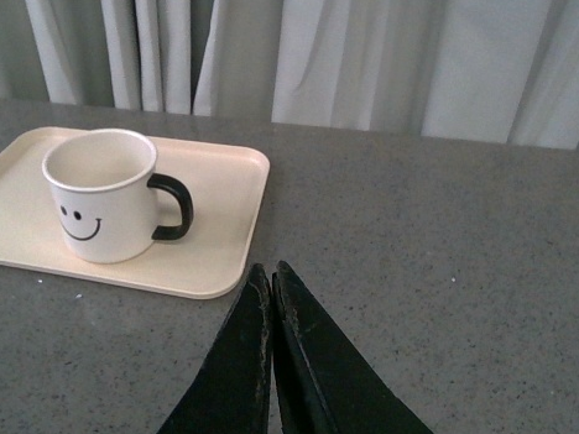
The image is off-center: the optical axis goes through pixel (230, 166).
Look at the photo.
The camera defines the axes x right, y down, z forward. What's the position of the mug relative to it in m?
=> (-0.123, 0.007, 0.463)
